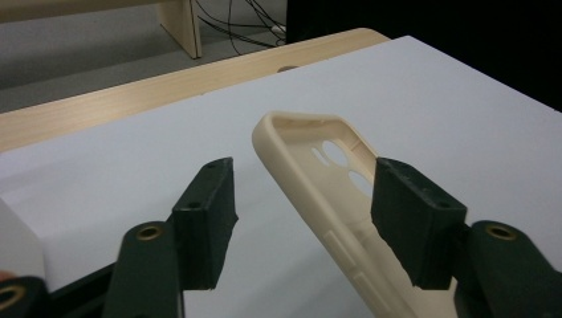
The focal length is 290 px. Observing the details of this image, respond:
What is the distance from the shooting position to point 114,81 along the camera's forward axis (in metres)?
1.491

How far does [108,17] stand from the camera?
1989mm

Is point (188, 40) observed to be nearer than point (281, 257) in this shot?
No

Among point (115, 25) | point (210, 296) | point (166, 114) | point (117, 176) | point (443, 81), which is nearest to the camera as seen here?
point (210, 296)

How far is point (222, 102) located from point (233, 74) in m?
0.097

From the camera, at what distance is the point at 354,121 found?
0.345 m

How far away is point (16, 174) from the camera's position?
9.78 inches

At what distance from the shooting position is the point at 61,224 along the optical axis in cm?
22.1

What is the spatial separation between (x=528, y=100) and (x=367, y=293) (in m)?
0.473

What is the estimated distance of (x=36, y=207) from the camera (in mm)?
229

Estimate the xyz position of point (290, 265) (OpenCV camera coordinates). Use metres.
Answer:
(0.008, 0.080, 0.217)

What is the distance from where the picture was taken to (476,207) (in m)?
0.274

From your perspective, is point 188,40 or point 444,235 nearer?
point 444,235

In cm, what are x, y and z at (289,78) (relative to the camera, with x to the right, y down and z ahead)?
(1.2, -11.0, 39.0)

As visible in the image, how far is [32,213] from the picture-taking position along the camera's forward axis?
0.735 ft

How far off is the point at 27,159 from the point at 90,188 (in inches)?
2.93

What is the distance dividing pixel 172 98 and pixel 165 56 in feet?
5.023
